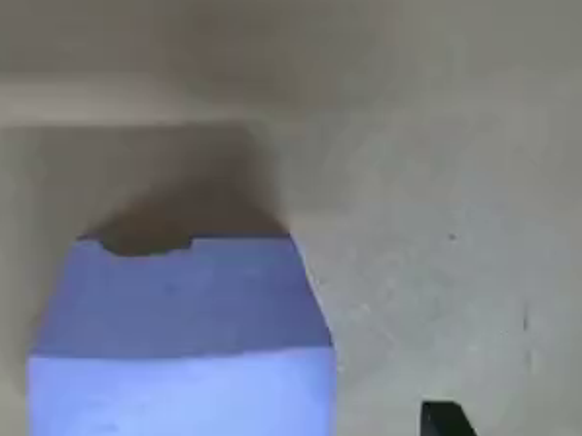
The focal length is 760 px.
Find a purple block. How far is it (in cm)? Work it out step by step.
Position in the image: (180, 368)
Endpoints: (32, 424), (332, 418)
Size in pixels = √((332 - 32)² + (424 - 418)²) = 300 px
Actual size ≈ 5.5 cm
Distance from the camera = focal length · actual size / size in pixels = 760 · 5.5 / 300 = 13.9 cm
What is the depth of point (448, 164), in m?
0.202
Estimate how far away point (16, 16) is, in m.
0.183
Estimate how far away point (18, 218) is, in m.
0.195
